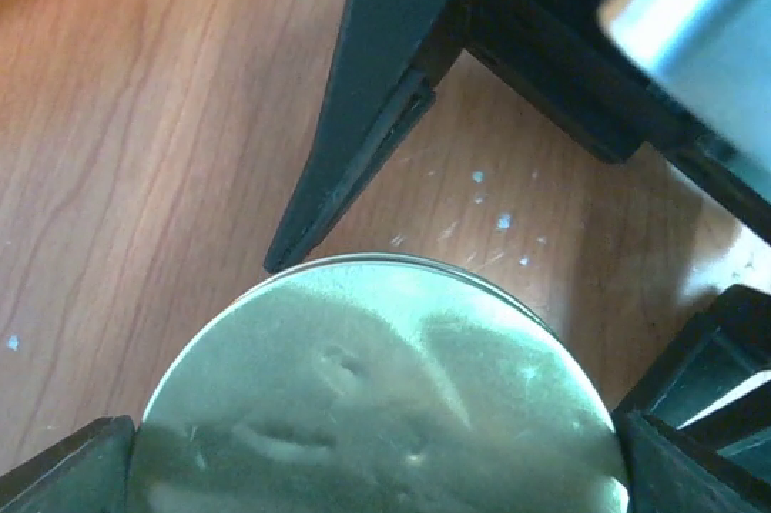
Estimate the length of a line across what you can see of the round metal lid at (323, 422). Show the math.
Actual size ≈ 7.6 cm
Edges: (143, 424), (611, 421)
Apparent size = √((611 - 143)² + (424 - 421)²) = 468 px
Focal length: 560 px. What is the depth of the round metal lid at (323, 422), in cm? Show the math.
Depth = focal length · actual size / apparent size = 560 · 7.6 / 468 = 9.1 cm
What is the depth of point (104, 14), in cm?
16.8
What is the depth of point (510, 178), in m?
0.16
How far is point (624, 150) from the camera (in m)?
0.13
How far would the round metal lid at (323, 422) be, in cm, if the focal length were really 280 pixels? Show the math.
Depth = focal length · actual size / apparent size = 280 · 7.6 / 468 = 4.5 cm
